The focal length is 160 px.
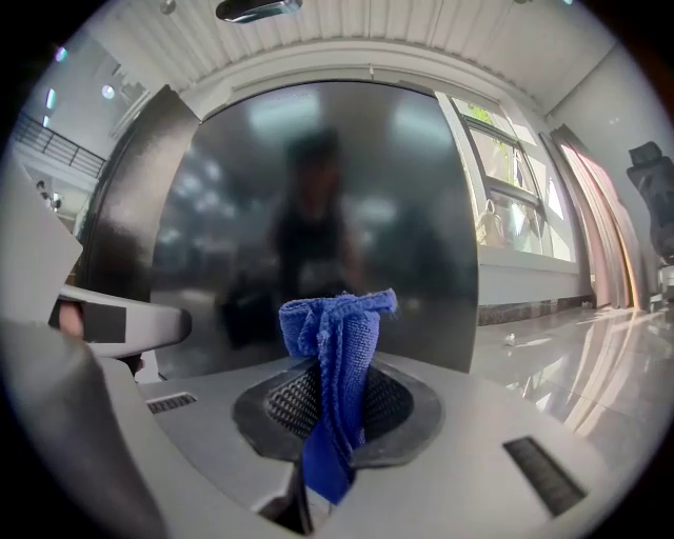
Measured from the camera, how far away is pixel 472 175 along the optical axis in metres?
0.959

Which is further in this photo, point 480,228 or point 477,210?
point 477,210

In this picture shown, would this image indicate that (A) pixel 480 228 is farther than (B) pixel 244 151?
Yes

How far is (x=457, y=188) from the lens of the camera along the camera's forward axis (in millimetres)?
129

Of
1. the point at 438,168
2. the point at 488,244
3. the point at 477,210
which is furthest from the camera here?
the point at 477,210

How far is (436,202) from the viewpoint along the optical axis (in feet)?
0.437

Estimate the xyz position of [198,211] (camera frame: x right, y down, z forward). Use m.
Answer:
(-0.162, -0.068, 0.138)

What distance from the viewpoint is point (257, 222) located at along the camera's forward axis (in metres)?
0.138

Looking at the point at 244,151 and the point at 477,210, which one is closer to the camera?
the point at 244,151

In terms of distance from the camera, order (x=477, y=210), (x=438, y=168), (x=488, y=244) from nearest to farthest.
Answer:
(x=438, y=168) → (x=488, y=244) → (x=477, y=210)

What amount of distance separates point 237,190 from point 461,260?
237mm

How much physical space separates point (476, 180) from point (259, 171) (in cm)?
152.7

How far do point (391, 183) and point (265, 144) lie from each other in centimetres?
14.2

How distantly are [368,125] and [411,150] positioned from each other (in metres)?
0.054

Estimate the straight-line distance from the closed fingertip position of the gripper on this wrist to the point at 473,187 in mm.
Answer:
1561

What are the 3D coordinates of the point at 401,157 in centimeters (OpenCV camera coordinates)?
(6.2, -11.5, 13.5)

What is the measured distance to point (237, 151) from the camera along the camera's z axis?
0.457ft

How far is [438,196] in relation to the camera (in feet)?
0.436

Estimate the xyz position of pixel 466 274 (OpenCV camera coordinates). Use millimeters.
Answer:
(122, 4, 131)

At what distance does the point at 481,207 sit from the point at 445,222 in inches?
51.16

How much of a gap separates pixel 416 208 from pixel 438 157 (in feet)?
0.227

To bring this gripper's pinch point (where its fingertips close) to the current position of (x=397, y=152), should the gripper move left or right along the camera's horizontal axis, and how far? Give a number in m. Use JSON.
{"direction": "right", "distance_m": 0.065}

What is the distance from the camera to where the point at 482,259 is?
605 millimetres

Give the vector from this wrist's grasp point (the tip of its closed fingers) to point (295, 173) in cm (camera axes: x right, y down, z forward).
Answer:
(-3.8, -14.9, 3.2)

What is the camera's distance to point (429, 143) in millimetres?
131

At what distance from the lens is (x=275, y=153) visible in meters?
0.138
